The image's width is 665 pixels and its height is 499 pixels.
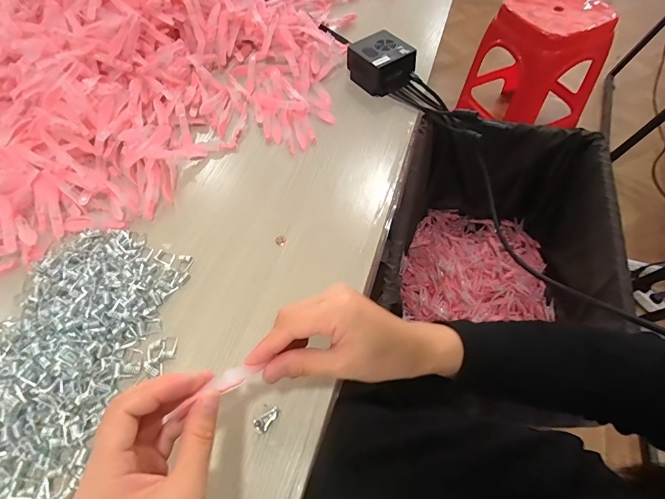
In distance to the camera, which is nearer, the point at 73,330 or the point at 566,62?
the point at 73,330

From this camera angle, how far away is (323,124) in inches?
20.46

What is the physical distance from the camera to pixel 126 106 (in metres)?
0.510

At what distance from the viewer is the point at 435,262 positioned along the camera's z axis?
1.099 m

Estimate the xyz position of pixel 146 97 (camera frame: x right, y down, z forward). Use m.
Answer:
(-0.269, -0.220, 0.535)

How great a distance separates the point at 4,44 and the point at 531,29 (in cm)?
129.5

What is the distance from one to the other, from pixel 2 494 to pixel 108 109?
43.6 cm

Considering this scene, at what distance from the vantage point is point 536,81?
53.81 inches

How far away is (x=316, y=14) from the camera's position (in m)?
0.658

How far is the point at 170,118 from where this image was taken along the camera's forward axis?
0.519m

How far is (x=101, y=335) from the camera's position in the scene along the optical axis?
13.84 inches

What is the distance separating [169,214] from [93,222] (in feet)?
0.273

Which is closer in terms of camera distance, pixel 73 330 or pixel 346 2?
pixel 73 330

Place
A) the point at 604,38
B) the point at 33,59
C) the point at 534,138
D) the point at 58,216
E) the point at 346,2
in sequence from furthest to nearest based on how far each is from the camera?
the point at 604,38 > the point at 534,138 > the point at 346,2 > the point at 33,59 > the point at 58,216

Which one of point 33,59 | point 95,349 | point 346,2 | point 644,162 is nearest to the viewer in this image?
point 95,349

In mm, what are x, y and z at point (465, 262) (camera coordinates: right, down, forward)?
(387, 37, 1080)

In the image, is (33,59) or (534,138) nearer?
(33,59)

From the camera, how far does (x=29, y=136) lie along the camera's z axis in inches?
18.58

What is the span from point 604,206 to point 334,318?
90.3cm

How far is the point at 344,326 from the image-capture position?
0.258m

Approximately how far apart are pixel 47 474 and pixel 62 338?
4.37 inches

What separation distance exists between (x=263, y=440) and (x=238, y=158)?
0.345m

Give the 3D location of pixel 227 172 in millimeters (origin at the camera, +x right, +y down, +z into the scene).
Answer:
(-138, -102, 488)
